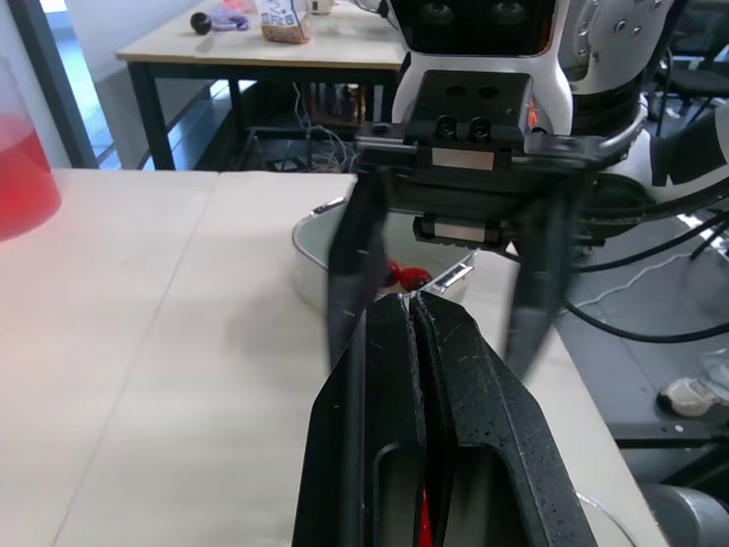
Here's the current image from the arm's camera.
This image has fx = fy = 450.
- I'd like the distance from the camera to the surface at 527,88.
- ~142 mm
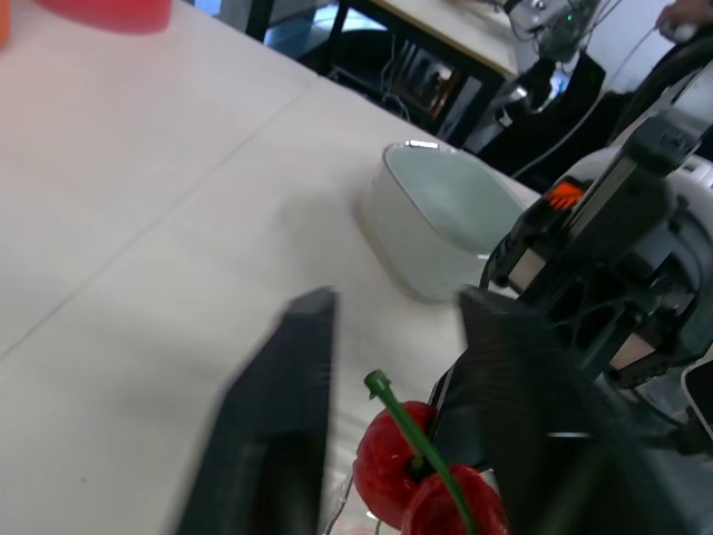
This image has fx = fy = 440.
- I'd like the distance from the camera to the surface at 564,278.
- ~120 mm
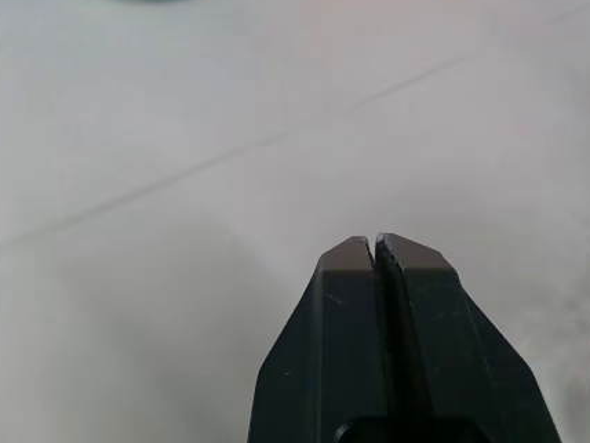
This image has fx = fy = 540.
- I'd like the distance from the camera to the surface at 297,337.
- ~70 mm
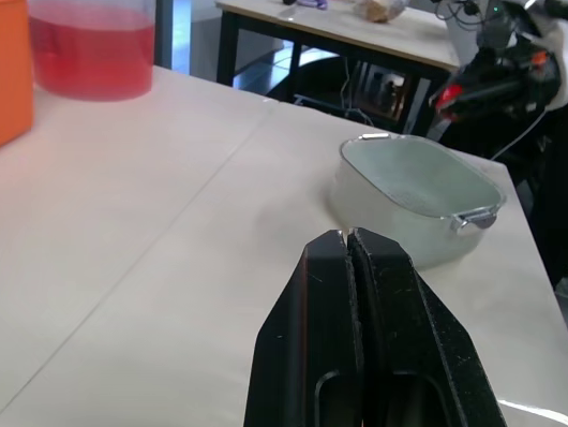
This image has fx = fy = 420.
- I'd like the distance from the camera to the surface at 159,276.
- ~349 mm
